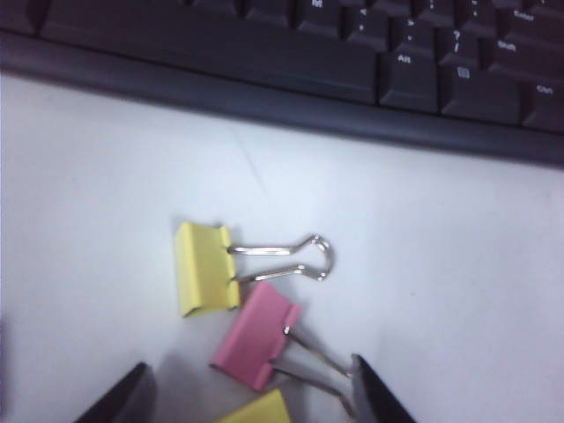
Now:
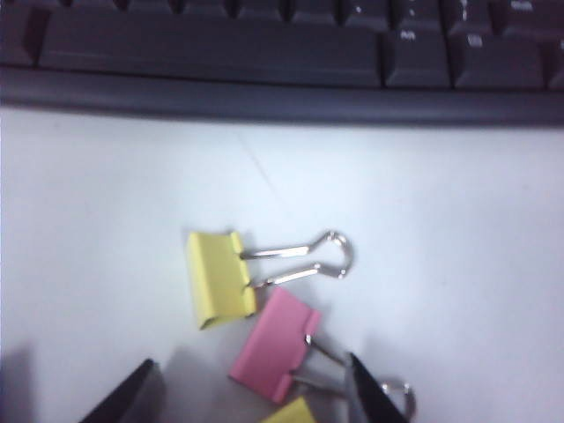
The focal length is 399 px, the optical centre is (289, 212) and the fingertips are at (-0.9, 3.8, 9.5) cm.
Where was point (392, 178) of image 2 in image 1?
[374, 192]
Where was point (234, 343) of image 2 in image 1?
[216, 332]
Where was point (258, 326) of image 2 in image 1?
[242, 317]
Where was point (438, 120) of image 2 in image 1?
[424, 142]
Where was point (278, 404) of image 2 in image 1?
[258, 391]
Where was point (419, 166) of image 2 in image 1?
[399, 184]
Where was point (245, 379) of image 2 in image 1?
[227, 367]
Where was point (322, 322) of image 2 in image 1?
[300, 316]
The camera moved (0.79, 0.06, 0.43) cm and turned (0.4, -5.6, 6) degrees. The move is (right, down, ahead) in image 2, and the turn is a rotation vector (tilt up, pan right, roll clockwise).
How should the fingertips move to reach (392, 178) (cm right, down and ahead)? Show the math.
Same point in image 1: (374, 192)
Lens distortion: small
Corrected for the turn = (374, 192) rotated by (-0.4, 5.6, -6) degrees = (413, 183)
Shift in x = 413 − 392 = 21 px
Pixels from centre = 413 − 289 = 124 px
Depth = (focal length × move right − pixels from centre × move ahead) / shift = (399 × 0.79 − 124 × 0.43) / 21 = (315.21 − 53.32) / 21 = 261.89 / 21 = 12.5 cm
Right of the camera = (x − centre x) × depth / focal length = (392 − 289) × 12.5 / 399 = 3.2 cm
Down from the camera = (y − centre y) × depth / focal length = (178 − 212) × 12.5 / 399 = -1.1 cm
From the fingertips = (right, down, depth) − fingertips = (3.2, -1.1, 12.5) − (-0.9, 3.8, 9.5) = (4.1, -4.9, 3.0) cm
Between the fingers? no
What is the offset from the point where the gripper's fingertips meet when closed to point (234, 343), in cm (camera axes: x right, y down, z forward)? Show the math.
Same point in image 1: (216, 332)
Lens distortion: small
Corrected for the turn = (216, 332) rotated by (-0.4, 5.6, -6) degrees = (268, 339)
Shift in x = 268 − 234 = 34 px
Pixels from centre = 268 − 289 = -21 px
Depth = (focal length × move right − pixels from centre × move ahead) / shift = (399 × 0.79 − (-21) × 0.43) / 34 = (315.21 − (-9.03)) / 34 = 324.24 / 34 = 9.5 cm
Right of the camera = (x − centre x) × depth / focal length = (234 − 289) × 9.5 / 399 = -1.3 cm
Down from the camera = (y − centre y) × depth / focal length = (343 − 212) × 9.5 / 399 = 3.1 cm
From the fingertips = (right, down, depth) − fingertips = (-1.3, 3.1, 9.5) − (-0.9, 3.8, 9.5) = (-0.4, -0.7, 0.0) cm
Between the fingers? yes
